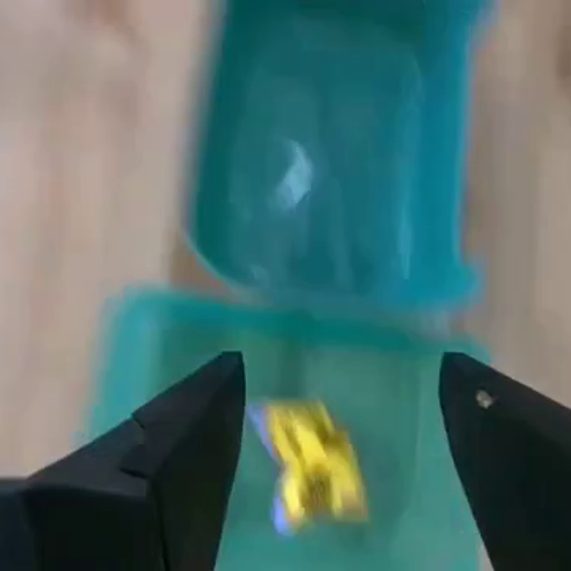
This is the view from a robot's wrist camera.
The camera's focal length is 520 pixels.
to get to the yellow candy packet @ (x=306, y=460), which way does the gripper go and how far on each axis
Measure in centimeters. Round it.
The move is 1 cm to the left, 12 cm down and 12 cm forward.
